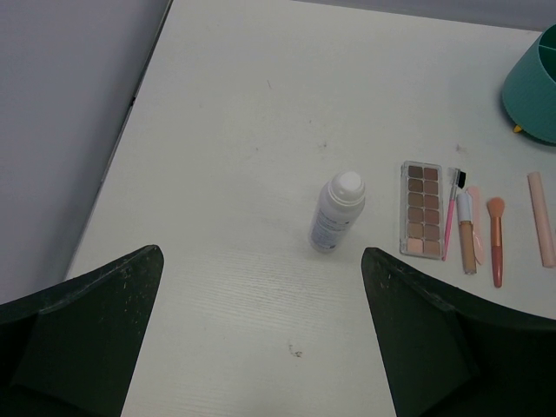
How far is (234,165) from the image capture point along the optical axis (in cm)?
46.4

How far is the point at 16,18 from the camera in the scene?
33.2 centimetres

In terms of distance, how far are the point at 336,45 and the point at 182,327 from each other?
0.479 m

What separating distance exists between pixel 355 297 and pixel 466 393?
1.123ft

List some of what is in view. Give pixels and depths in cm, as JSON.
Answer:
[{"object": "bottle", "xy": [337, 211], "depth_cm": 29.8}]

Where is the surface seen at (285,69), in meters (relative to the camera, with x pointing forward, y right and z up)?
(0.526, 0.017, 0.225)

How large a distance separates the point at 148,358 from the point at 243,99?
369 millimetres

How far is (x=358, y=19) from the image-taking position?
567mm

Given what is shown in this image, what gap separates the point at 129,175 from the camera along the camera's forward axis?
0.459 meters

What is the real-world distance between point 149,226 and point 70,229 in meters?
0.104

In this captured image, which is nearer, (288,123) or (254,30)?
(288,123)

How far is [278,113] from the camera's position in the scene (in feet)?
1.629

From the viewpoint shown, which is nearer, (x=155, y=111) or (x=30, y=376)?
(x=30, y=376)

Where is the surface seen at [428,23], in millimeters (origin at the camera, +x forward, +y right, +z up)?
(565, 260, 323)

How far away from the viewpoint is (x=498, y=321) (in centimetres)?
6.6

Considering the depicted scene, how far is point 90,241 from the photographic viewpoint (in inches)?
16.71

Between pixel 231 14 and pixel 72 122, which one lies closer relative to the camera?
pixel 72 122

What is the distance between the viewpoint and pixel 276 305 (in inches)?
15.68
